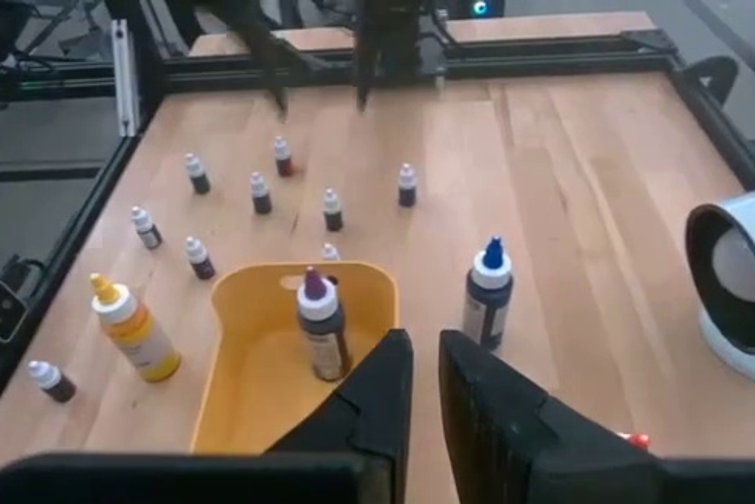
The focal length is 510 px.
The estimated width of the yellow-capped bottle at (132,327) is 3.2 cm.
The white cap at (259,188) and the blue-topped bottle at (490,273) differ in depth, and the closer of them is the blue-topped bottle.
The estimated distance from the blue-topped bottle at (490,273) to the white cap at (259,188) is 28.6 cm.
Between the yellow-capped bottle at (132,327) and the larger purple-tipped bottle at (321,312), the distance is 14.7 cm.
